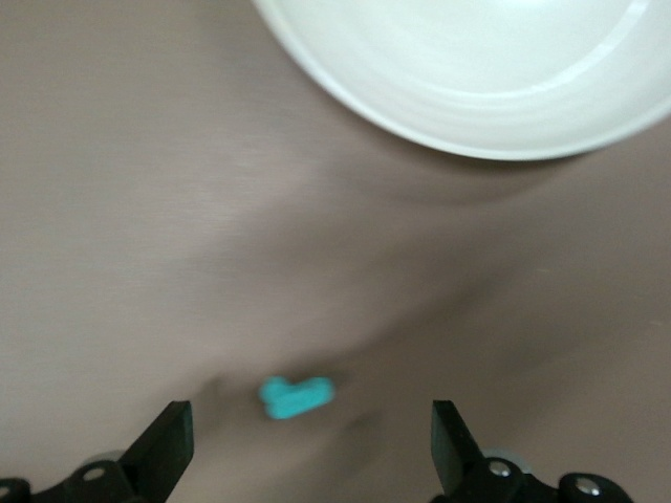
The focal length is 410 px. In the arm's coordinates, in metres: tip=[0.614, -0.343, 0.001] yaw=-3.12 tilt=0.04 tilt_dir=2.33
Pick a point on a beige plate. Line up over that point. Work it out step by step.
Beige plate: at (472, 115)
Where the gripper would land: (313, 403)
Gap right in the image: about 0.068 m
Gap up in the image: about 0.118 m
Image right, in the arm's axes = (cos(yaw), sin(yaw)) = (cos(-3.12), sin(-3.12)) = (-1.000, -0.022)
Image up, in the arm's axes = (-sin(yaw), cos(yaw)) = (0.022, -1.000)
Move = gap right * image right + gap up * image up = 0.068 * (-1.000, -0.022) + 0.118 * (0.022, -1.000) = (-0.065, -0.119) m
Target = tip + move = (0.614, -0.343) + (-0.065, -0.119) = (0.549, -0.462) m
Length of the move = sqrt((-0.065)^2 + (-0.119)^2) = 0.136 m
Lined up before the move (within 0.02 m)? 0.136 >= 0.02, so no
